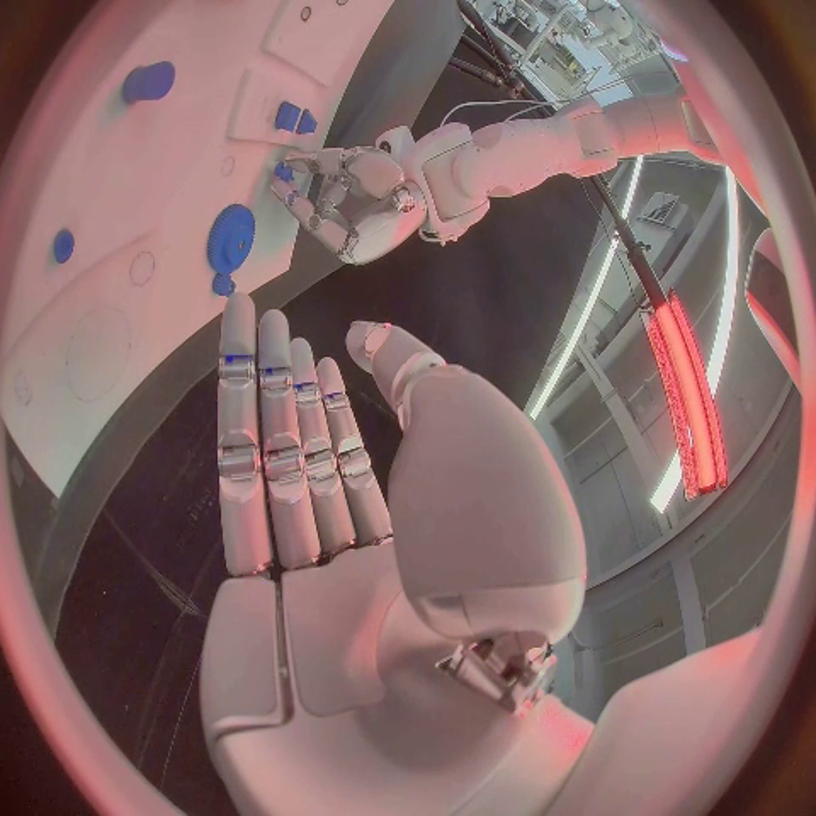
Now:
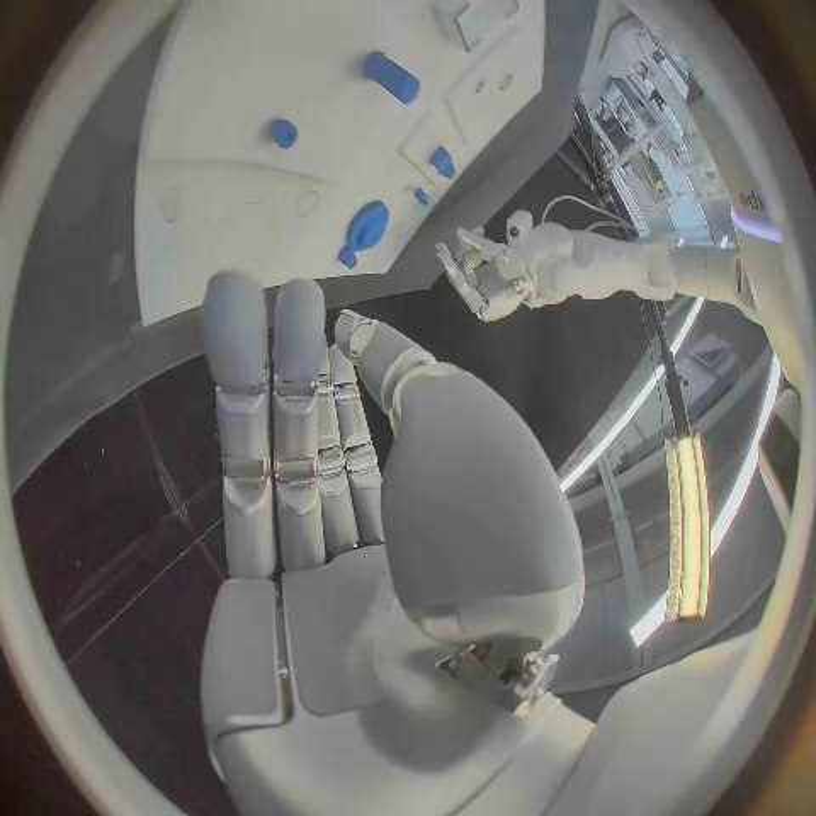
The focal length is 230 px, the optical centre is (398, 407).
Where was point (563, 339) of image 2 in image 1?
[509, 247]
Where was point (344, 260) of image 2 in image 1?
[220, 291]
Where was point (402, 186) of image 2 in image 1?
[252, 173]
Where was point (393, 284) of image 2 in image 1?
[307, 275]
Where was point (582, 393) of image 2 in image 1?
[542, 294]
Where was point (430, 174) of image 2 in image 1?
[286, 140]
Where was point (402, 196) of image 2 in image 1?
[258, 184]
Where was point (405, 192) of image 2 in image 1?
[261, 178]
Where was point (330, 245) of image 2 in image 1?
[197, 285]
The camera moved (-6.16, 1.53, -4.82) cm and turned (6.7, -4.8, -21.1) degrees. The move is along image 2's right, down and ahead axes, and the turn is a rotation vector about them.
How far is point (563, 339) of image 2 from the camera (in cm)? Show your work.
Match in image 1: (509, 247)
Lens distortion: too large to triangulate
Depth: about 83.9 cm
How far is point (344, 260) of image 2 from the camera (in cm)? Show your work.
Match in image 1: (220, 291)
Lens distortion: too large to triangulate
Depth: about 27.2 cm
